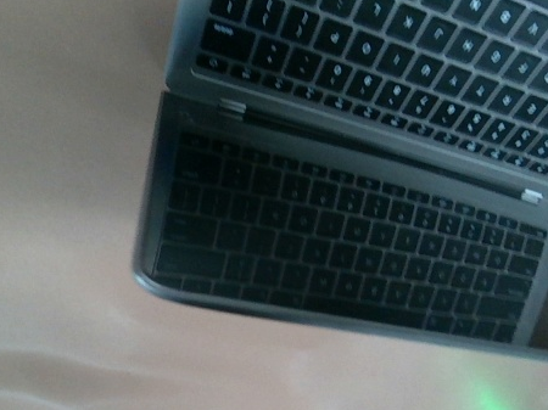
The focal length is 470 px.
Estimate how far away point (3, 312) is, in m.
0.395
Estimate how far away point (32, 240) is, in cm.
34.1
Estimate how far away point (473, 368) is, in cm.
49.7
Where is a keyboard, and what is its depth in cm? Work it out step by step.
Location: (272, 229)
Edge pixels: (336, 314), (365, 176)
Apparent span = √((365 - 336)² + (314 - 176)²) = 141 px
Physical span ≈ 8.9 cm
Depth = focal length · physical span / apparent span = 470 · 8.9 / 141 = 29.7 cm
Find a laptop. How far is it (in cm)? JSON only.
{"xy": [380, 147], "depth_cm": 29.8}
